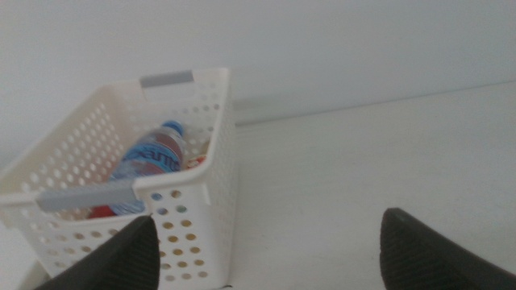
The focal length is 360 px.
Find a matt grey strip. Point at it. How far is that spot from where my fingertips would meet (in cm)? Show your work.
Where the fingertips would meet: pixel (273, 234), depth ~ 11.9 cm
Matt grey strip: pixel (168, 79), depth ~ 48.6 cm
Ahead = object depth - fingertip depth = 48.6 - 11.9 = 36.7 cm
Right of the fingertips ~ -12.9 cm
Down from the fingertips ~ -11.9 cm
Total distance = sqrt(ahead**2 + right**2 + down**2) = sqrt(36.7**2 + (-12.9)**2 + (-11.9)**2) = 40.7 cm
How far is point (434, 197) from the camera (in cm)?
40.6
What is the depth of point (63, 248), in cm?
29.7
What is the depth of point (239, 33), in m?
0.575
